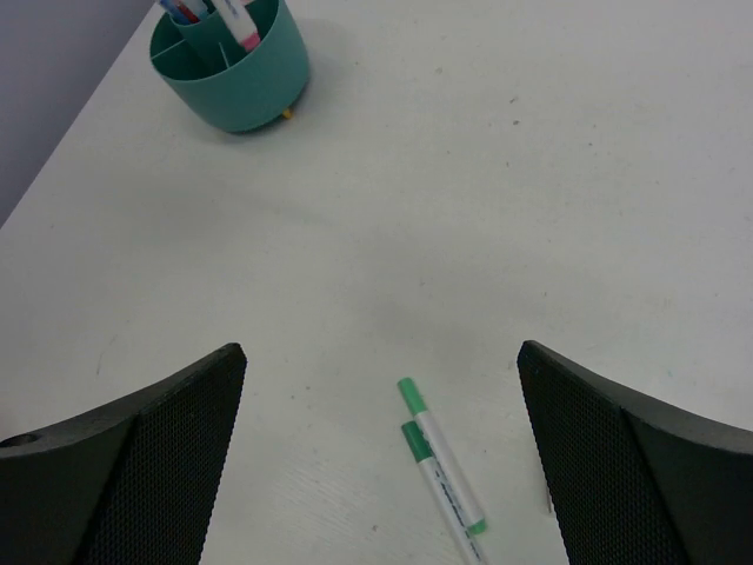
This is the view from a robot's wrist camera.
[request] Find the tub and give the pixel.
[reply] (240,77)
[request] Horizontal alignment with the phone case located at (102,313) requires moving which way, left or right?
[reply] phone case not found
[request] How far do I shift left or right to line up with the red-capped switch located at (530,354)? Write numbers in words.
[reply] can't see any red-capped switch
